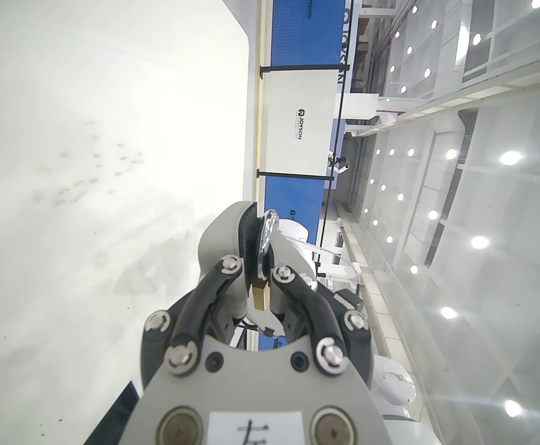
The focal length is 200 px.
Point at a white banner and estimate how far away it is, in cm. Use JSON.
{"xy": [298, 99], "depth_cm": 297.0}
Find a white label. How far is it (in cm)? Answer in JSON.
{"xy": [228, 428], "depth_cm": 4.6}
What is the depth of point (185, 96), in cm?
30.8
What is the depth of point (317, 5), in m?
2.465
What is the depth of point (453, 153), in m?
3.689
